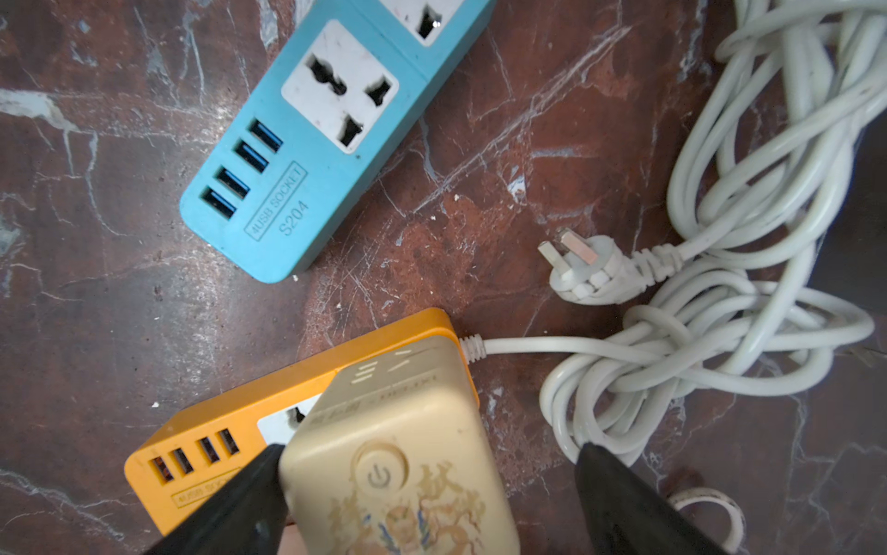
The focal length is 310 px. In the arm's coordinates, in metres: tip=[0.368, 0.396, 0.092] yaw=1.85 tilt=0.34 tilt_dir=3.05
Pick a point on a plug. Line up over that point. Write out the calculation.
Plug: at (596, 276)
Going straight down, the gripper lands at: (435, 457)
Error right in the image ≈ 0.080 m
Error up in the image ≈ 0.045 m
Image right, in the arm's axes = (cos(yaw), sin(yaw)) = (cos(1.85), sin(1.85)) = (-0.276, 0.961)
Image up, in the arm's axes = (-sin(yaw), cos(yaw)) = (-0.961, -0.276)
Move = error right · image right + error up · image up = 0.080 · (-0.276, 0.961) + 0.045 · (-0.961, -0.276) = (-0.065, 0.064) m
Goal = tip + move = (0.368, 0.396) + (-0.065, 0.064) = (0.303, 0.460) m
Length of the move = √((-0.065)² + 0.064²) = 0.091 m
Lined up before the move (within 0.02 m)? 0.091 ≥ 0.02, so no
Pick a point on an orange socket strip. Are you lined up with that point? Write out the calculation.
Orange socket strip: at (214, 436)
Going straight down, the gripper lands at: (435, 457)
Error right in the image ≈ -0.093 m
Error up in the image ≈ -0.023 m, ignoring height (the point only appears above the landing spot because of the viewpoint)
Image right, in the arm's axes = (cos(yaw), sin(yaw)) = (cos(1.85), sin(1.85)) = (-0.276, 0.961)
Image up, in the arm's axes = (-sin(yaw), cos(yaw)) = (-0.961, -0.276)
Move = error right · image right + error up · image up = -0.093 · (-0.276, 0.961) + (-0.023) · (-0.961, -0.276) = (0.048, -0.083) m
Goal = tip + move = (0.368, 0.396) + (0.048, -0.083) = (0.416, 0.313) m
Length of the move = √(0.048² + (-0.083)²) = 0.096 m
Lined up (within 0.02 m)? 0.096 ≥ 0.02, so no
